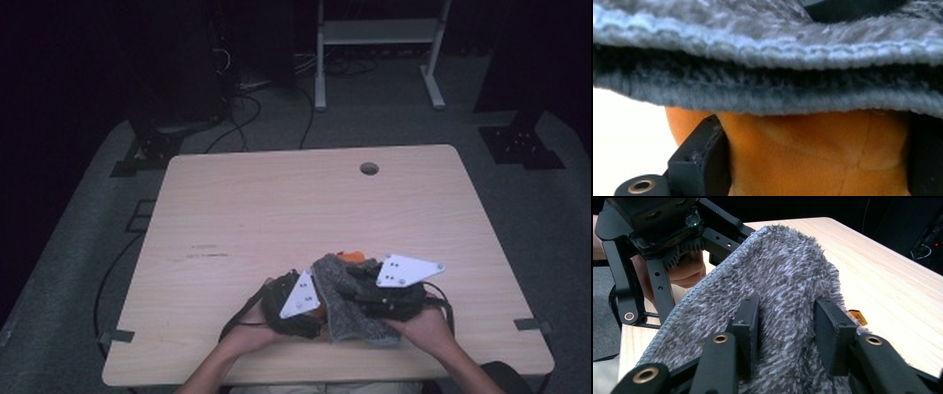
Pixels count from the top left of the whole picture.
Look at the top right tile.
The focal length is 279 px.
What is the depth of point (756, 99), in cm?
6.0
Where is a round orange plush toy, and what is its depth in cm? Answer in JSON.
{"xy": [817, 182], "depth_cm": 8.0}
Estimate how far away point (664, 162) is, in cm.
21.3
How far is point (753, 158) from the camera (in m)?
0.080
